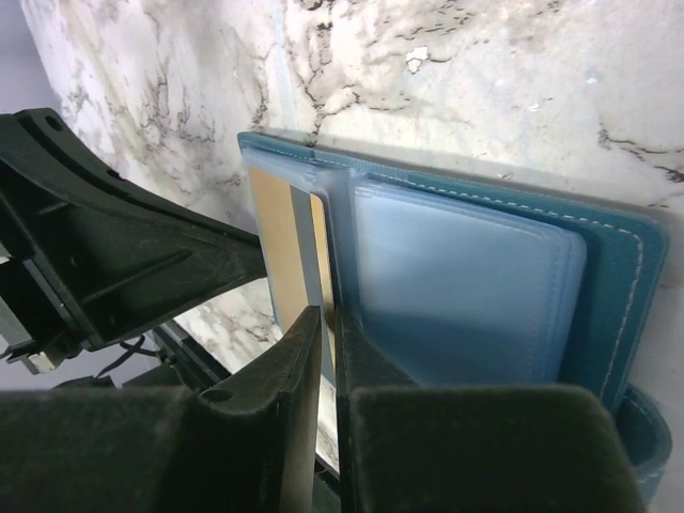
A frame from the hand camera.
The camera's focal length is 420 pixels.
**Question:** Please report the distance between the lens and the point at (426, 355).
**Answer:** 12.5cm

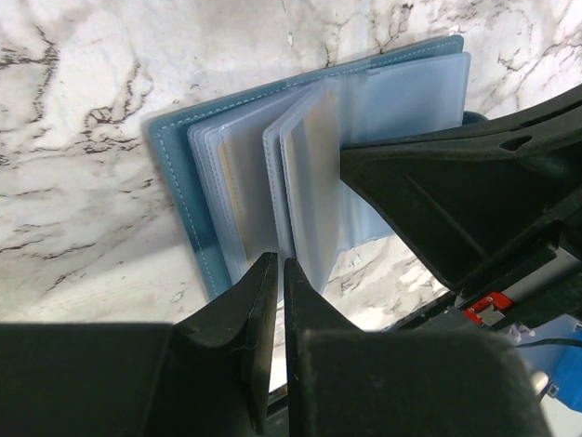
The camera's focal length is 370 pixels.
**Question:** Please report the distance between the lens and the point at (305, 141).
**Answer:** 13.2cm

